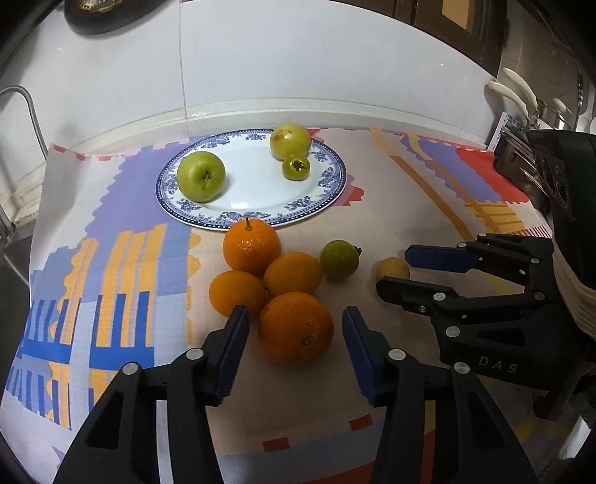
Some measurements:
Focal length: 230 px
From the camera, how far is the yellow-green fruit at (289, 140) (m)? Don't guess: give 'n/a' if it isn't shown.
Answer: About 0.240 meters.
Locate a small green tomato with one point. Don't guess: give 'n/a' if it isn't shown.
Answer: (295, 166)
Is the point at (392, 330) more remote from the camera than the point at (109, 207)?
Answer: no
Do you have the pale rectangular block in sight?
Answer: no
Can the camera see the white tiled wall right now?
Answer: yes
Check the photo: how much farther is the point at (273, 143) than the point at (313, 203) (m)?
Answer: Estimated 0.043 meters.
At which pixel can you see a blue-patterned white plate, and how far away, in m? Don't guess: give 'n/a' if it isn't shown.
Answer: (261, 194), 0.224 meters
